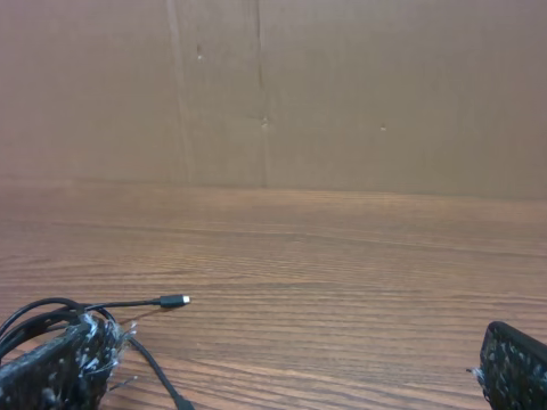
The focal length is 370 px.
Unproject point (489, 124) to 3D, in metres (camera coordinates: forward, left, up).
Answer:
(0.534, -0.328, 0.122)

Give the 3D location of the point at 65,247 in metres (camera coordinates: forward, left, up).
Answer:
(0.517, 0.277, -0.057)

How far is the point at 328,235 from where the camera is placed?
50.1 cm

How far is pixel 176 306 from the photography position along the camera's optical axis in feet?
1.286

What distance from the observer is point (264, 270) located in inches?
17.30

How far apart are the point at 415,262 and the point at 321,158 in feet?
0.832

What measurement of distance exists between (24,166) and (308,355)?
2.372 feet

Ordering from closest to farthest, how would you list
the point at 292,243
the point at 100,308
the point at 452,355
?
the point at 452,355, the point at 100,308, the point at 292,243

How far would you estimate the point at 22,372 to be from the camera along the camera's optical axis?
0.069 meters

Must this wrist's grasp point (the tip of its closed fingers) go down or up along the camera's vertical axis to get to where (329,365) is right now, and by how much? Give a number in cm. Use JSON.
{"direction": "down", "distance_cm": 10.1}

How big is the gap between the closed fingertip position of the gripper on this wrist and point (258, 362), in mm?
246

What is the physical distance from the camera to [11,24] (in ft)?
2.133

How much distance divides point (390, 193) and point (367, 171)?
0.177 feet

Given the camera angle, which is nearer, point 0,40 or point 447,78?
point 447,78

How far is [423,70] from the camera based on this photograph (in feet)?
1.723

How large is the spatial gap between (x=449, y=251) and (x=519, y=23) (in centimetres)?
32.7

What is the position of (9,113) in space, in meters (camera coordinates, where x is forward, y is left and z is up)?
(0.727, 0.491, 0.172)

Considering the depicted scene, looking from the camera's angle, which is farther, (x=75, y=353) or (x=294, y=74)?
(x=294, y=74)

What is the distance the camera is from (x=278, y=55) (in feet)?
1.859

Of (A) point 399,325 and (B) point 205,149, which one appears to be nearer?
(A) point 399,325

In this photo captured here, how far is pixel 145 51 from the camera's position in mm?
615

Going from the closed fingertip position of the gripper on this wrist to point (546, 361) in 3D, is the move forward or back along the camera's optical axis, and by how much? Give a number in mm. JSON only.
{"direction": "back", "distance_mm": 28}

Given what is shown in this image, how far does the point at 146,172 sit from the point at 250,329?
17.83 inches

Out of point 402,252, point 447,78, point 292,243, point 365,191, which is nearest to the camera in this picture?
point 402,252

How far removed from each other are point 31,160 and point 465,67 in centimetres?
80.1

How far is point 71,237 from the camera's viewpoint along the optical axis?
1.769 ft

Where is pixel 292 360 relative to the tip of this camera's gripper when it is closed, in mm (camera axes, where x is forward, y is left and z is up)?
(223, -9, -99)
